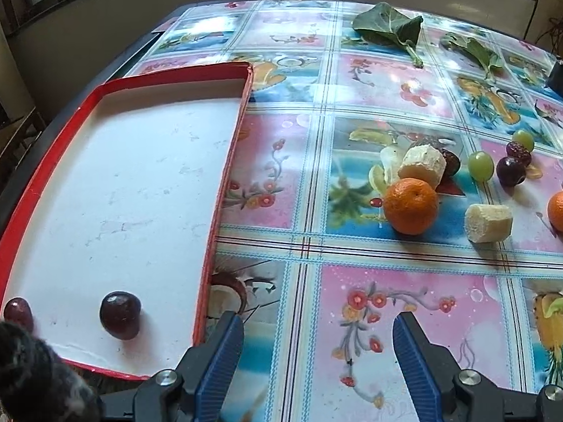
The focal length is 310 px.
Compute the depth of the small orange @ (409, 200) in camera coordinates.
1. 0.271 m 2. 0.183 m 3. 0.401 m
2
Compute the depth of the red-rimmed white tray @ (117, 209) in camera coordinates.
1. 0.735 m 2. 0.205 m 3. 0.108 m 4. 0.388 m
2
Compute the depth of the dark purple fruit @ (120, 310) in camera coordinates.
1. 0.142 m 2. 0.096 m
1
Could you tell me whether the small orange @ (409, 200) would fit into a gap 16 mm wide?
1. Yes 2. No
2
